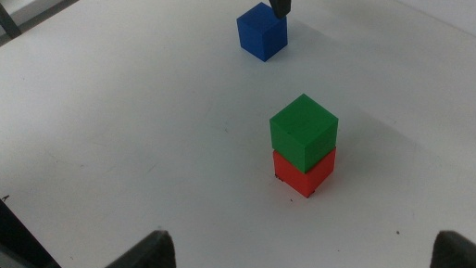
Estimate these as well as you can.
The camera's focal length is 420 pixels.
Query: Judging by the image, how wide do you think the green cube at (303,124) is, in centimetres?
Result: 6 cm
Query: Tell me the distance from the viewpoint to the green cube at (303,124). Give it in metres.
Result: 0.40 m
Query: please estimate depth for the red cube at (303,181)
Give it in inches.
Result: 18 in
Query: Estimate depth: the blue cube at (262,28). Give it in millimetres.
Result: 559 mm
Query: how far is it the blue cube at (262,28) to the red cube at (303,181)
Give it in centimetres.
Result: 23 cm
